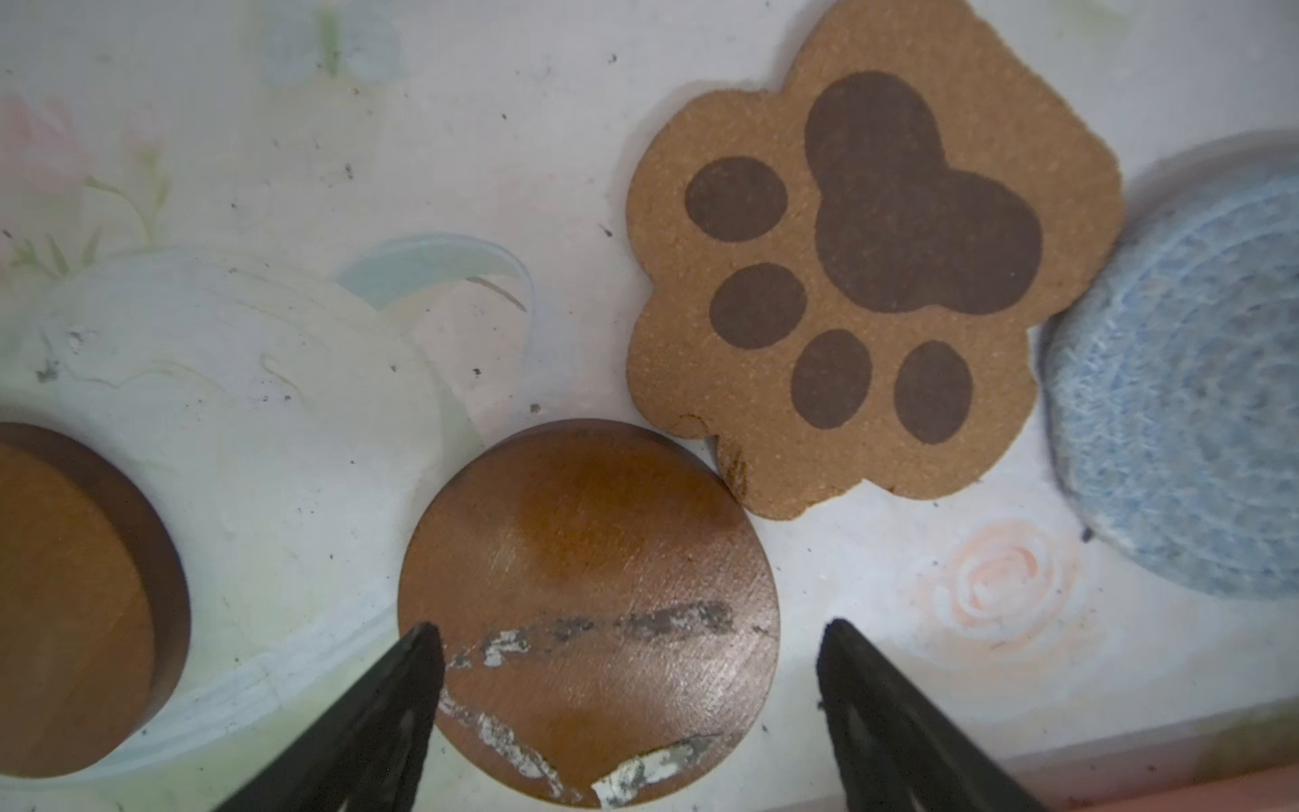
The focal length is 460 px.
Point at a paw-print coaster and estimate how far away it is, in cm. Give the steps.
Pixel: (868, 218)
Edge pixels: (696, 99), (1021, 427)
Size in the image = √((1021 - 696)² + (427 - 99)²) = 462 px
Real size ≈ 11.5 cm
Depth = focal length · real size / size in the image = 460 · 11.5 / 462 = 11.5 cm
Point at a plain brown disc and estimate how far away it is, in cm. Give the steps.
Pixel: (92, 582)
Edge pixels: (95, 454), (95, 762)
Size in the image = 762 - 454 = 308 px
Real size ≈ 9.3 cm
Depth = focal length · real size / size in the image = 460 · 9.3 / 308 = 13.9 cm
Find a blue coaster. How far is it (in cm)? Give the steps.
Pixel: (1174, 348)
Edge pixels: (1172, 204), (1172, 579)
Size in the image = 579 - 204 = 375 px
Real size ≈ 9.0 cm
Depth = focal length · real size / size in the image = 460 · 9.0 / 375 = 11.0 cm
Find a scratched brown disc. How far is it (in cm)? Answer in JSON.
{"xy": [588, 573], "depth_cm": 12.7}
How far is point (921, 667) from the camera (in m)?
0.14
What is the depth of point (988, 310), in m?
0.12
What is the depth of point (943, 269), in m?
0.12
